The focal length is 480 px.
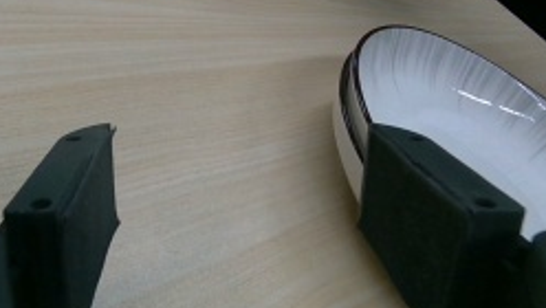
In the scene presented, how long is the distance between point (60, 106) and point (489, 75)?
228 millimetres

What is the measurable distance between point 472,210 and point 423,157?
18 mm

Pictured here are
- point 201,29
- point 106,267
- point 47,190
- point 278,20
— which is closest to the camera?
point 47,190

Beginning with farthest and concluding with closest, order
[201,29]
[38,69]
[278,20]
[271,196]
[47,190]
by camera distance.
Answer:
1. [278,20]
2. [201,29]
3. [271,196]
4. [38,69]
5. [47,190]

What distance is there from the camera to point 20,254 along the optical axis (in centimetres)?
6.4

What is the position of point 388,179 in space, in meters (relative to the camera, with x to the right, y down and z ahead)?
(0.022, 0.005, 0.097)

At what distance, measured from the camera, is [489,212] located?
0.075 metres

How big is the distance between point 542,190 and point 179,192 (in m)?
0.206

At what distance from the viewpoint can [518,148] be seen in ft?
0.926

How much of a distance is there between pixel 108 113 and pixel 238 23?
11.0cm

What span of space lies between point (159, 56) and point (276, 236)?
0.090 meters

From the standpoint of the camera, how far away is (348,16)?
0.329 m

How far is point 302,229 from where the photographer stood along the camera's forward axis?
0.179 metres

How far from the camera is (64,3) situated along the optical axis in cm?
18.7

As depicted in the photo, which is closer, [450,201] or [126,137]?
[450,201]

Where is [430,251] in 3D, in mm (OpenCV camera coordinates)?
(25, 16, 84)

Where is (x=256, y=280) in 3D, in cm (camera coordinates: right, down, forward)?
(-0.6, 4.0, 15.4)

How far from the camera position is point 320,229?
0.185 metres

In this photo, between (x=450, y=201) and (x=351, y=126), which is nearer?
(x=450, y=201)

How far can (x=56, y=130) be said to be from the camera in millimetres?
146

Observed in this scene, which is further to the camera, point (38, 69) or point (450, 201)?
point (38, 69)

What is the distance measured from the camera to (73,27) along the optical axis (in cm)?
18.1

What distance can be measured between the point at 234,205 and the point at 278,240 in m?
0.019
